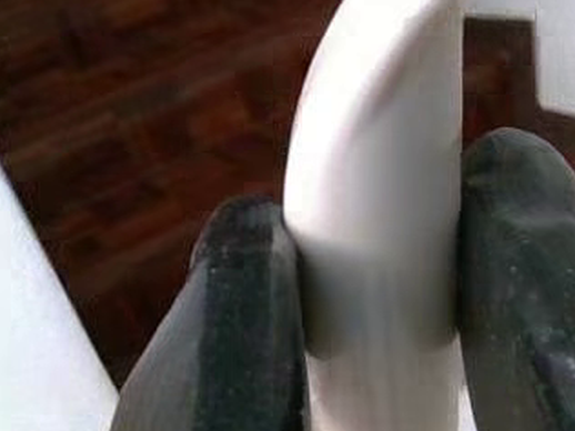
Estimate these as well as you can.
Q: What is the distance between the camera and the surface at (39, 380)? Tell me briefly.
A: Looks like 79.0 cm.
Q: How far away from the viewer does the surface at (446, 202) sit? Tell me briefly.
A: Approximately 8.1 cm.
Q: Which one is deeper in the image, the surface at (406, 70) or the surface at (6, 280)? Answer in a sentence.
A: It's the surface at (6, 280).
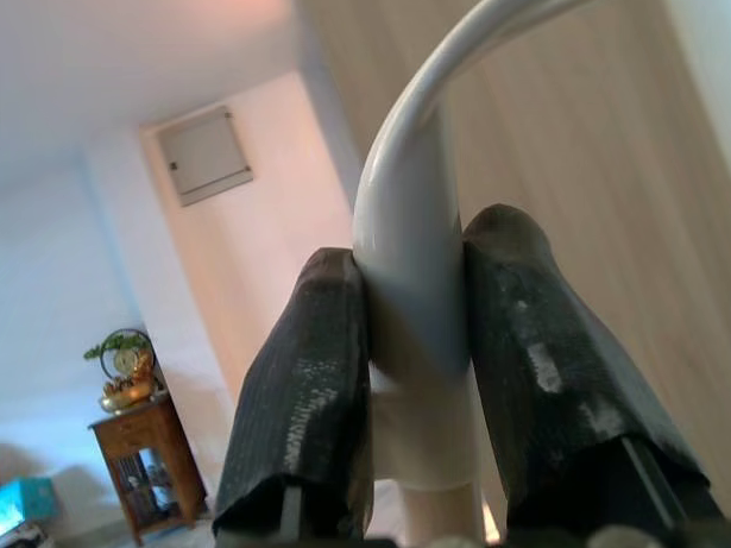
Q: What is the distance between the camera and the surface at (432, 231)? Tell me briefly.
A: Looks like 7.8 cm.
Q: How far away from the viewer does the surface at (409, 479) sit? Tell me briefly.
A: Approximately 9.6 cm.
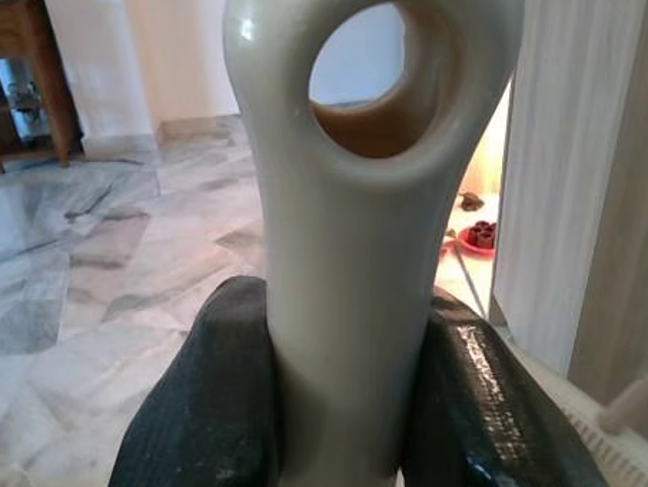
Q: What is the distance between the camera and the surface at (275, 318)? Tell me briefly.
A: Looks like 7.1 cm.
Q: How far away from the viewer does the surface at (525, 116) sit? Tell me briefly.
A: Approximately 103.7 cm.
